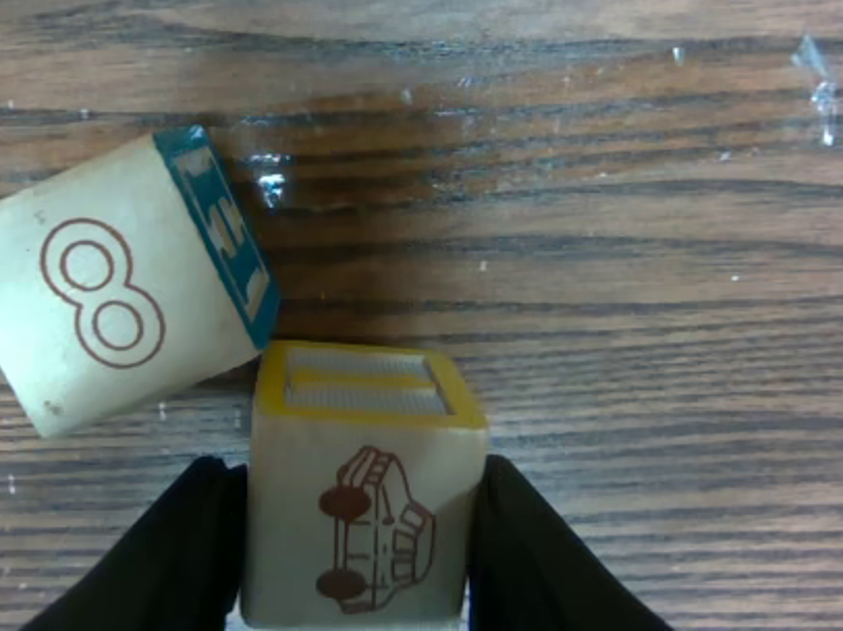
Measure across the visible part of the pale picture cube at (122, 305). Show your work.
Real span ~ 2.9 cm
Edge pixels: (62, 173), (163, 396)
Span in the image = sqrt((163 - 62)**2 + (396 - 173)**2) = 245 px
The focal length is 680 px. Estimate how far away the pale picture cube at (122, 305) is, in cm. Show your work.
Distance = focal length * real span / span in the image = 680 * 2.9 / 245 = 8.0 cm
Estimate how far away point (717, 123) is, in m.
0.105
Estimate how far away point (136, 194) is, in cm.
7.7
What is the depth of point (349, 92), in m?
0.105
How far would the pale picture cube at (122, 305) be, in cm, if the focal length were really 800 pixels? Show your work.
Distance = focal length * real span / span in the image = 800 * 2.9 / 245 = 9.5 cm
